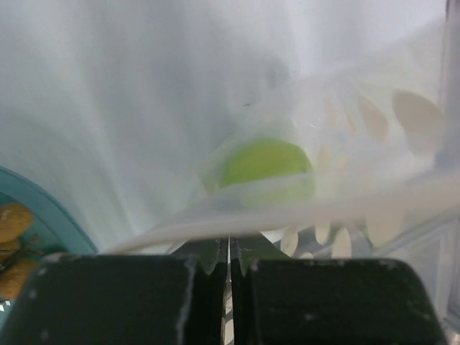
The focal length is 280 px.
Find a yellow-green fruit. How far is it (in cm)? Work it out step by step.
Location: (269, 157)
Opposite edges: (259, 138), (266, 177)
Size in pixels = sqrt((266 - 259)**2 + (177 - 138)**2) = 40 px
True size ~ 4.1 cm
Depth = focal length * true size / size in pixels = 280 * 4.1 / 40 = 28.7 cm
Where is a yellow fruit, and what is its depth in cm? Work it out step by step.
Location: (16, 218)
Opposite edges: (16, 203), (16, 237)
Size in pixels = 237 - 203 = 34 px
True size ~ 2.3 cm
Depth = focal length * true size / size in pixels = 280 * 2.3 / 34 = 18.9 cm
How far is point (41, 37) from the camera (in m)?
0.20
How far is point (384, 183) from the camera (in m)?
0.39
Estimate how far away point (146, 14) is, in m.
0.21
